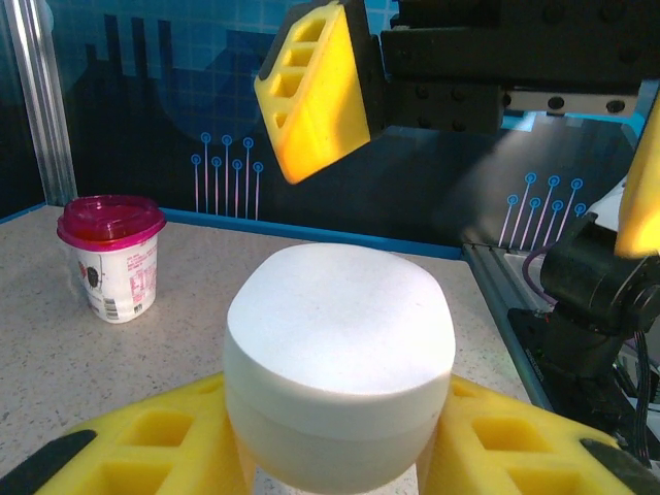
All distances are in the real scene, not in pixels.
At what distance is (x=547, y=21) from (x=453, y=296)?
0.424 metres

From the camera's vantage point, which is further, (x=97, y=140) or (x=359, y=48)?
(x=97, y=140)

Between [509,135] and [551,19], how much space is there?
0.535 m

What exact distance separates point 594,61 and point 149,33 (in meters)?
0.664

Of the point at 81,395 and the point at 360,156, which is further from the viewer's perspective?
the point at 360,156

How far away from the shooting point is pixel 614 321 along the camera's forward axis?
12.91 inches

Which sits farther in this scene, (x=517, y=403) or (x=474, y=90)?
(x=474, y=90)

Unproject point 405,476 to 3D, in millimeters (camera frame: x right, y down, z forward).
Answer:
(54, 164, 284)

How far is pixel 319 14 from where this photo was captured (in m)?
0.145

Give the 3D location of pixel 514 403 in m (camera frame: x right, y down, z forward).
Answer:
(0.033, 0.028, 0.072)

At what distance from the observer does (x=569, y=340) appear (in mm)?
370

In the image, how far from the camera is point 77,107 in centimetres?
67.4

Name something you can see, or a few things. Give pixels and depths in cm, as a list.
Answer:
- pink-lidded cup (108, 257): 36.3 cm

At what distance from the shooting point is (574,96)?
15.2 cm

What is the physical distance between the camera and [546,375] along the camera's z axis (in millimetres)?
384

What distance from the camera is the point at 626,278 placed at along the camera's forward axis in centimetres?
31.4

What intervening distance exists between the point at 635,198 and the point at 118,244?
37.4cm

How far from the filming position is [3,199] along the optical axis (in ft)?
2.075
